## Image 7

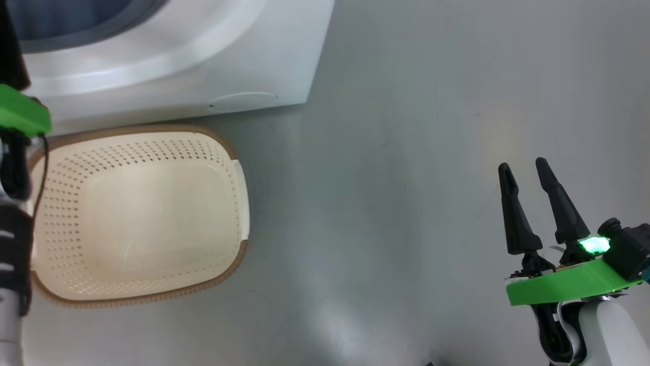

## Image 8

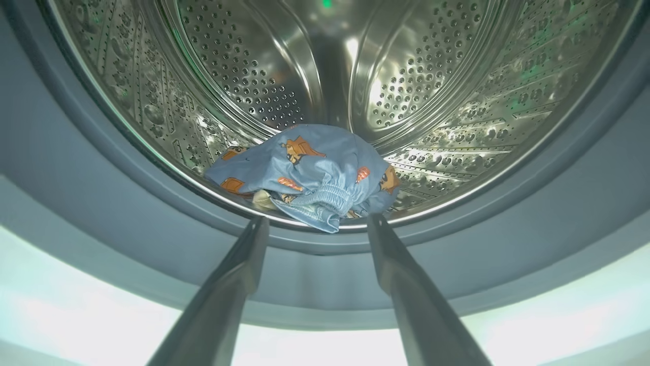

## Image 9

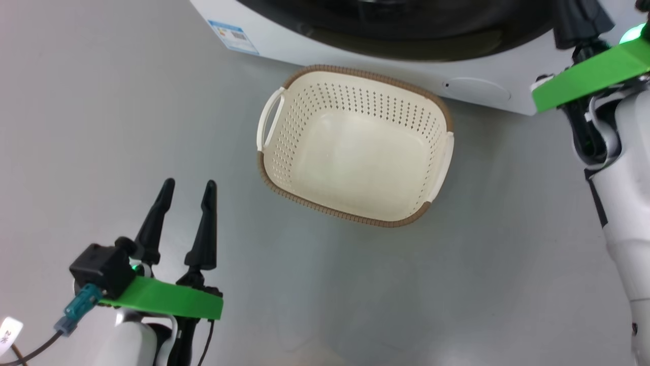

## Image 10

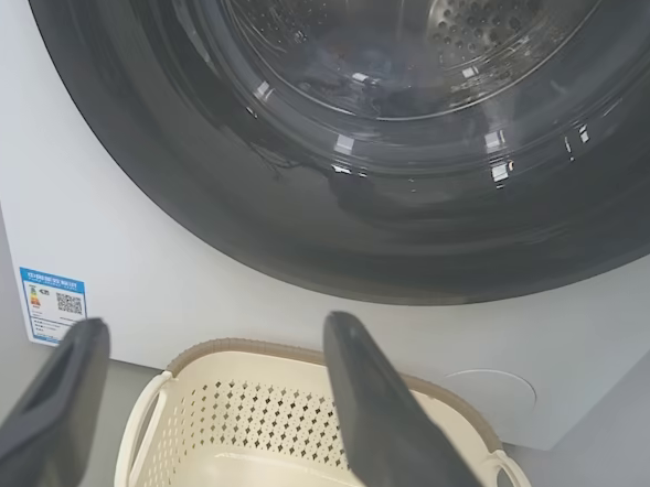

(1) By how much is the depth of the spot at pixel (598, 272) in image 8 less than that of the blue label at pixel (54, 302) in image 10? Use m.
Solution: 0.377 m
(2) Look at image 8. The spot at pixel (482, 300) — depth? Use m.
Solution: around 0.136 m
